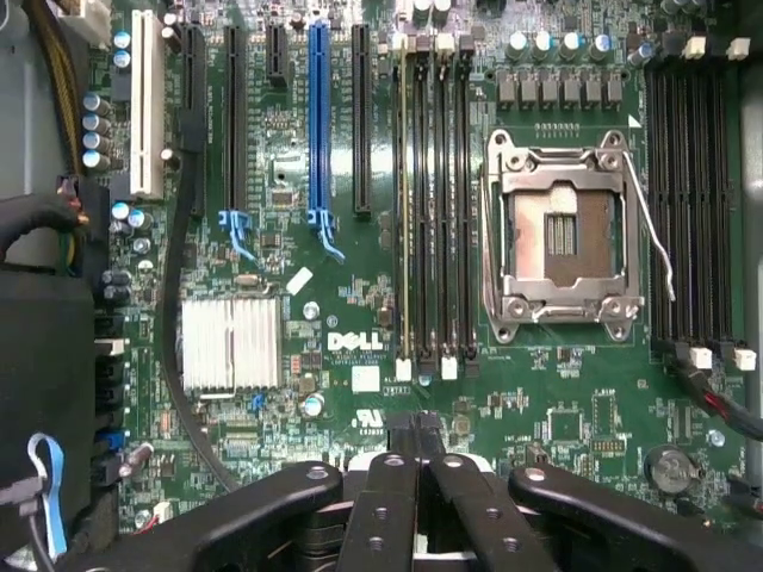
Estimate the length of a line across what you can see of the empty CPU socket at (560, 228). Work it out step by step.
Real span ≈ 8.3 cm
Edges: (560, 150), (562, 322)
Span in the image = √((562 − 560)² + (322 − 150)²) = 172 px
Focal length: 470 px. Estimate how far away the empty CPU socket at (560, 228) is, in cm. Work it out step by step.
Depth = focal length × real span ÷ span in the image = 470 × 8.3 ÷ 172 = 22.7 cm
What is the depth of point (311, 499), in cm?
9.4
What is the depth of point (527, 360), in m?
0.23
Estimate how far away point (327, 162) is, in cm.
22.3
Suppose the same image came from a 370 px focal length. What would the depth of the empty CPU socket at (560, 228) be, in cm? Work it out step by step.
Depth = focal length × real span ÷ span in the image = 370 × 8.3 ÷ 172 = 17.9 cm
